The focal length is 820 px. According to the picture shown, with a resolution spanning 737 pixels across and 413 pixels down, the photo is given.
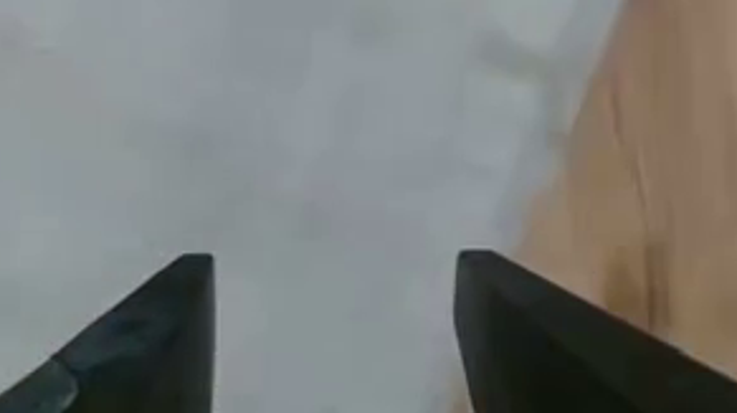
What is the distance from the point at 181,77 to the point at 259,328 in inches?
2.18

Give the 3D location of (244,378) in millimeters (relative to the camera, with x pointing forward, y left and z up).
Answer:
(173, 27, -36)

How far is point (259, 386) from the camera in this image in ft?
0.568

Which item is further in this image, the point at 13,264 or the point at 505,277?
the point at 13,264

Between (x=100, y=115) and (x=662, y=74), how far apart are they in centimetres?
11.8

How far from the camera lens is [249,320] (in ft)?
0.566

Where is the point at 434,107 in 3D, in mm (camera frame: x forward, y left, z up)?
(174, -13, 21)

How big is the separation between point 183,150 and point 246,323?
3.9cm

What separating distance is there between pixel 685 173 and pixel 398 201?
6.0 centimetres

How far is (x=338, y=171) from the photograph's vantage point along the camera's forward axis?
17.3cm

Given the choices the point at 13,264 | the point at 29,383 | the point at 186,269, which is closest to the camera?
the point at 29,383

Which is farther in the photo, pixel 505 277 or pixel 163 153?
pixel 163 153

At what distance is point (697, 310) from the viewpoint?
0.182 meters

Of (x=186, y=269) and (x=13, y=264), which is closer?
(x=186, y=269)

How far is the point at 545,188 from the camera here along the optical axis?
178 millimetres

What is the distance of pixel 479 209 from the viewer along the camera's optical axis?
17.6 centimetres

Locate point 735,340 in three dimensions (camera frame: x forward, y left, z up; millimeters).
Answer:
(183, -75, -28)

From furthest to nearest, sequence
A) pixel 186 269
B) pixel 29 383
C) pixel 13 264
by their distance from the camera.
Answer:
pixel 13 264, pixel 186 269, pixel 29 383

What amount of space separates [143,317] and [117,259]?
3.65 inches

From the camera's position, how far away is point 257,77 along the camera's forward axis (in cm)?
17.0

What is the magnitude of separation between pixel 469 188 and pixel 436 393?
0.143ft

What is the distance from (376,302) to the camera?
0.574ft

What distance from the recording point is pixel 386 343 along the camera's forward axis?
176mm
